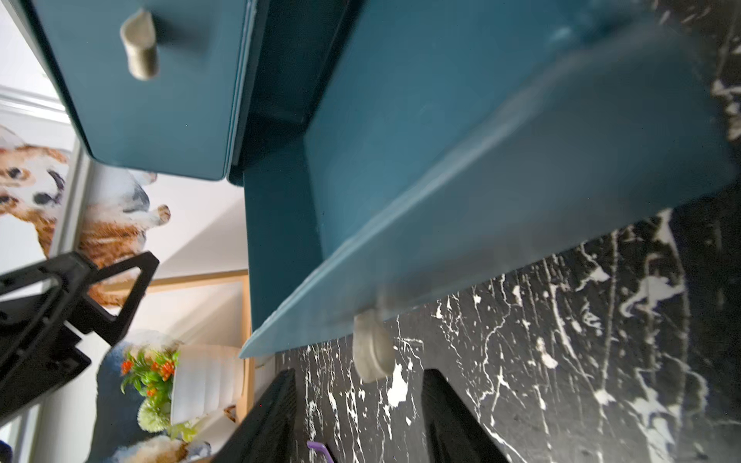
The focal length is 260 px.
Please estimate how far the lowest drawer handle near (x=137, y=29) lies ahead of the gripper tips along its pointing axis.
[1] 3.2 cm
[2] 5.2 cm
2
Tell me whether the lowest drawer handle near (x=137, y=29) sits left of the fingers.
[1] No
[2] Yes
2
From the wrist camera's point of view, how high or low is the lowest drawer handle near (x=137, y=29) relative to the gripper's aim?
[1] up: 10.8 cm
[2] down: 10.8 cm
1
